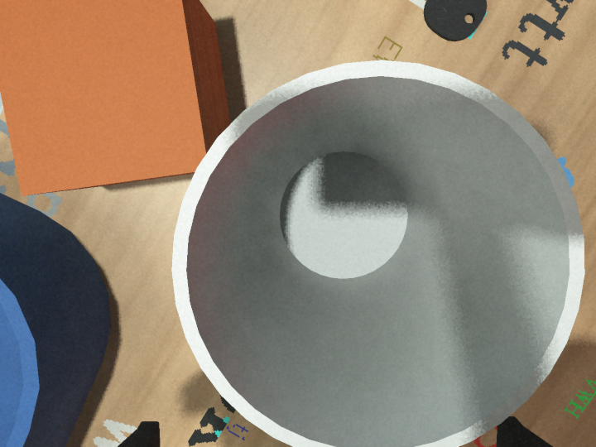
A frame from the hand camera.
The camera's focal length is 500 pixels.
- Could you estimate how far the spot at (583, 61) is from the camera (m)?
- 0.200 m
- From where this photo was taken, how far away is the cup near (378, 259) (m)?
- 0.208 m
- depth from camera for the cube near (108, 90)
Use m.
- 0.149 m
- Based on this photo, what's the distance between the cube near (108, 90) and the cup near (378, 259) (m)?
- 0.120 m
